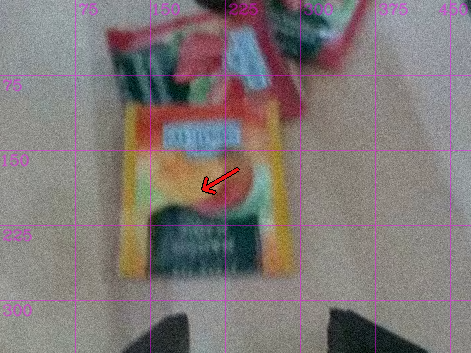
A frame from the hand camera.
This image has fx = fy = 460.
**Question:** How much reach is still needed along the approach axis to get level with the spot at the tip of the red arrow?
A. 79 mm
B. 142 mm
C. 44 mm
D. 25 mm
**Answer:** A. 79 mm

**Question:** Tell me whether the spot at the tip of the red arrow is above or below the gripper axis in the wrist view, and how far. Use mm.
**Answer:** Up 14 mm.

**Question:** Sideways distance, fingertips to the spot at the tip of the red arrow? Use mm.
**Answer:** Left 14 mm.

